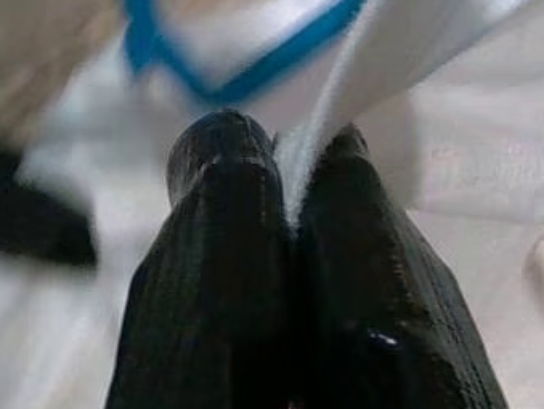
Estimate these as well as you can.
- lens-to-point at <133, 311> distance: 7 cm
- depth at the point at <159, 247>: 7 cm
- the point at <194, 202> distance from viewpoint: 7 cm
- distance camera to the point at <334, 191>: 7 cm
